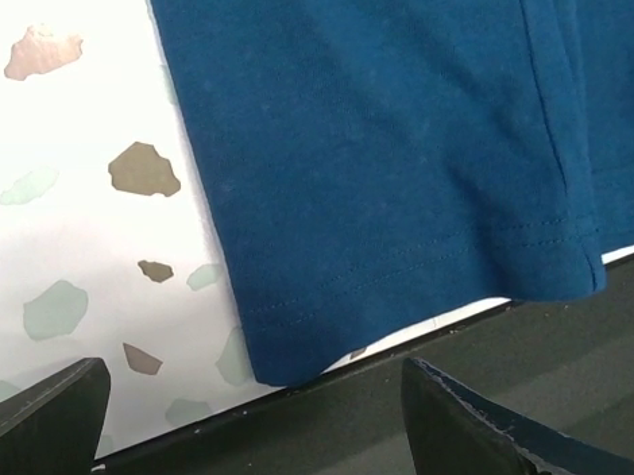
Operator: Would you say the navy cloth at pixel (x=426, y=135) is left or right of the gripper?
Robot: Right.
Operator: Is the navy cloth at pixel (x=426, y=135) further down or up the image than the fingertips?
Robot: Up.
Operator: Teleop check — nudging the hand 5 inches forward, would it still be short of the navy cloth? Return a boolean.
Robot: False
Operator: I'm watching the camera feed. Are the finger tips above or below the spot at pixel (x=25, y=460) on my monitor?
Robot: Above.
